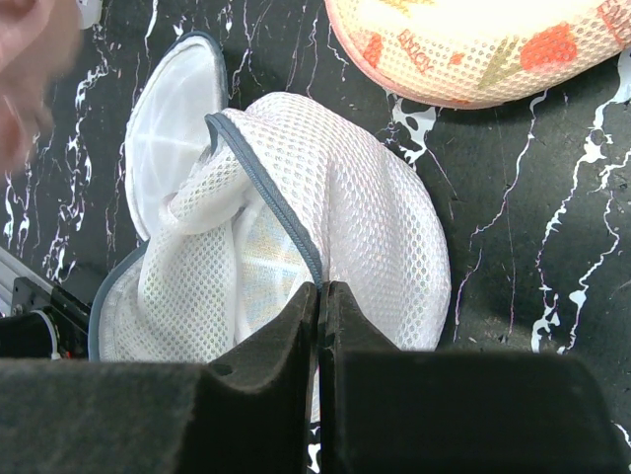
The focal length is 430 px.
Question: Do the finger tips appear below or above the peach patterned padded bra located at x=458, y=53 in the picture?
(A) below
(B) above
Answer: A

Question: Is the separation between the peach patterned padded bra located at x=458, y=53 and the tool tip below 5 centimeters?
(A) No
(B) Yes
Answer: A

